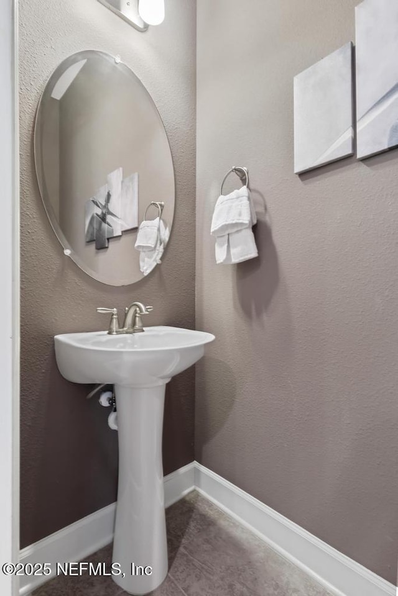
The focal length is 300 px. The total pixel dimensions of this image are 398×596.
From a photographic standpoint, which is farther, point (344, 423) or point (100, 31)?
point (100, 31)

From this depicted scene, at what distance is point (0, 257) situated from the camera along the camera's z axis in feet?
1.37

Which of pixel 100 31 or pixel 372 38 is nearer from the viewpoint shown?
pixel 372 38

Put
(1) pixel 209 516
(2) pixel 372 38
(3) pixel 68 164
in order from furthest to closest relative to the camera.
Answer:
(1) pixel 209 516
(3) pixel 68 164
(2) pixel 372 38

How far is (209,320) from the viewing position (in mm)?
1517

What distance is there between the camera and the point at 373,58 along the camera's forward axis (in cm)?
93

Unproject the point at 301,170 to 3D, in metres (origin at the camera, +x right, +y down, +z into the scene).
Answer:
(0.38, -0.47, 1.11)

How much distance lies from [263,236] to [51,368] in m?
0.97

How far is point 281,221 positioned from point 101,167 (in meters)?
0.77

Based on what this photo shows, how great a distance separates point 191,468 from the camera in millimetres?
1553

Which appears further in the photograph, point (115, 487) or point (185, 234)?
point (185, 234)

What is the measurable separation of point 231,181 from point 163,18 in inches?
31.4

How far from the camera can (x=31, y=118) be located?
1.06 metres

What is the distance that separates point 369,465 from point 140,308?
0.95m

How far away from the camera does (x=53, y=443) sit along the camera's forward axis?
110 centimetres

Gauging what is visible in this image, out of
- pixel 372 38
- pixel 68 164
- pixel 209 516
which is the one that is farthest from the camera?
pixel 209 516

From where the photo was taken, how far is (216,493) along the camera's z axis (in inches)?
57.4

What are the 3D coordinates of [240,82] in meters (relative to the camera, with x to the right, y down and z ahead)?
(0.19, -0.98, 1.36)

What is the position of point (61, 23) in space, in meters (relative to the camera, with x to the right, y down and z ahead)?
(-0.51, -1.03, 1.13)

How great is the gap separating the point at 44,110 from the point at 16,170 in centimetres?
84

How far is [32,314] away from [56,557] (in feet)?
2.93

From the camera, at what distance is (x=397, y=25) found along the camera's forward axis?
87 cm

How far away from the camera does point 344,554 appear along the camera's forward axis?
1.02 m
